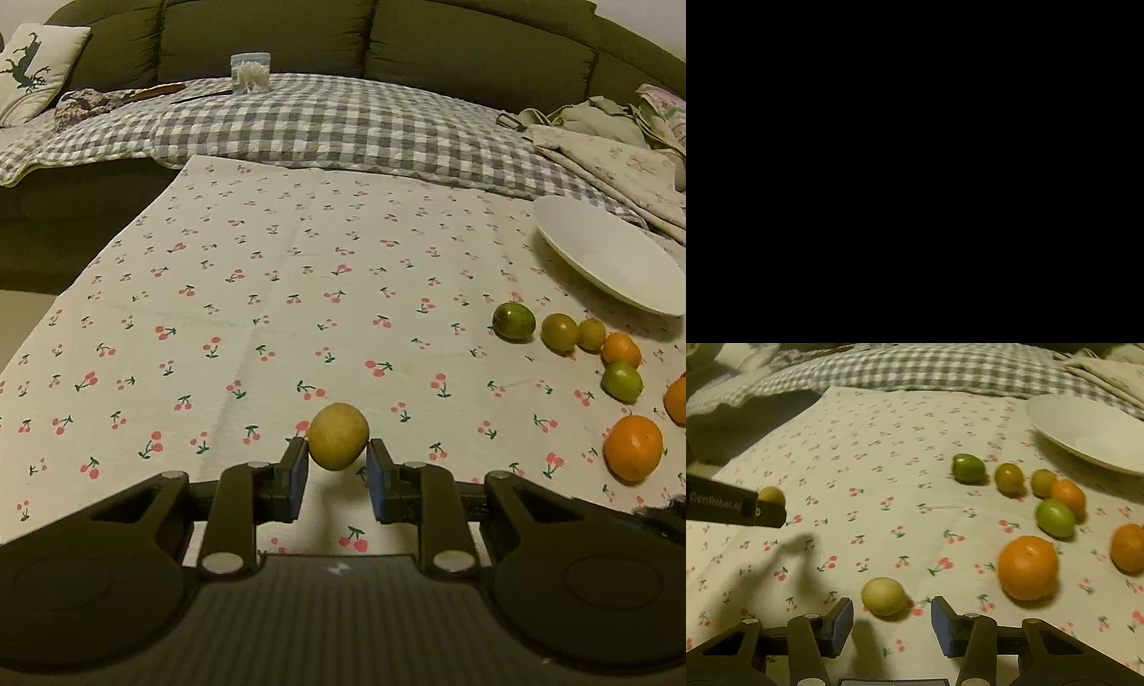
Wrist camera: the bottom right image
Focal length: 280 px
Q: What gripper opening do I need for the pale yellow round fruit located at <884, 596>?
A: approximately 2.7 cm
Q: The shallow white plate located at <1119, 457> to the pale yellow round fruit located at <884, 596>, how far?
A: approximately 33.9 cm
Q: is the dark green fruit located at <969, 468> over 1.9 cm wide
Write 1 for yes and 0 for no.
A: 1
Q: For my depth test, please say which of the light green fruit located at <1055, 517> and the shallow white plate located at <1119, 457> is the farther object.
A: the shallow white plate
